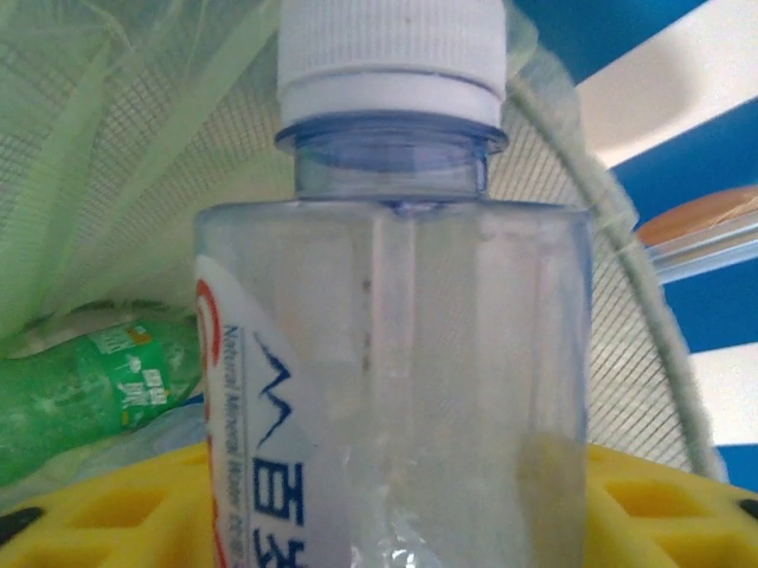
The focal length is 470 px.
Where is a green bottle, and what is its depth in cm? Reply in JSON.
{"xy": [103, 383], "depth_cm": 23.4}
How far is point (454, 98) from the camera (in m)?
0.064
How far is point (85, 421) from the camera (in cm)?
22.7
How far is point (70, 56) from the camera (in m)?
0.100
